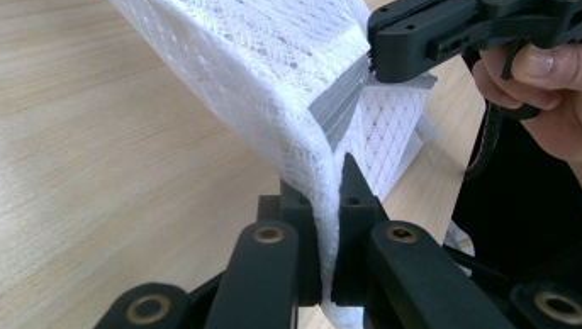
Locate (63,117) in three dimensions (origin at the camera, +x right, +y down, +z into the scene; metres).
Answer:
(-0.075, -0.015, 0.117)

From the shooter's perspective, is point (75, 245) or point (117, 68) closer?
point (75, 245)

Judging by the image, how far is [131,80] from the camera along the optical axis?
13.9 centimetres

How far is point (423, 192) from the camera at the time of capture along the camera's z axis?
0.299m

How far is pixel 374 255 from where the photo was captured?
0.070 meters

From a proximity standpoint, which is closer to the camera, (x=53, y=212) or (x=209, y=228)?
(x=53, y=212)

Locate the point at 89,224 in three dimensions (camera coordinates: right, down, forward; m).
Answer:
(-0.063, 0.019, 0.114)

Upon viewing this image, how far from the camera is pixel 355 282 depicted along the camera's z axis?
0.082 metres

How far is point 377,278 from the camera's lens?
0.235ft

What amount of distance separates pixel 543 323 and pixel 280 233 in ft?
0.142

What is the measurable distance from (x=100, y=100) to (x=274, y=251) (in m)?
0.097

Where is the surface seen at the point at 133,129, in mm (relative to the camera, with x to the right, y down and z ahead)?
(-59, -13, 134)

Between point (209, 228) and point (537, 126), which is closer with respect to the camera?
point (209, 228)

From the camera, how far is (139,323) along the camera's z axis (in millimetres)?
52

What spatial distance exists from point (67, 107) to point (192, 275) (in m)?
0.072

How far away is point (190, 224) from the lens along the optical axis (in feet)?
0.457

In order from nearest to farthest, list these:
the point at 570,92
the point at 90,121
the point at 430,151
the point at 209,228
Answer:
the point at 90,121 → the point at 209,228 → the point at 570,92 → the point at 430,151

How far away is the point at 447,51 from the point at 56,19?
143 millimetres

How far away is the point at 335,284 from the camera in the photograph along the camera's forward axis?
0.083 meters

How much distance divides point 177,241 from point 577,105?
21.4 cm

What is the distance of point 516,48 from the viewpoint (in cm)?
16.4

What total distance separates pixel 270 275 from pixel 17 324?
0.261 ft

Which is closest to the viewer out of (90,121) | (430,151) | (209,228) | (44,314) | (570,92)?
(44,314)
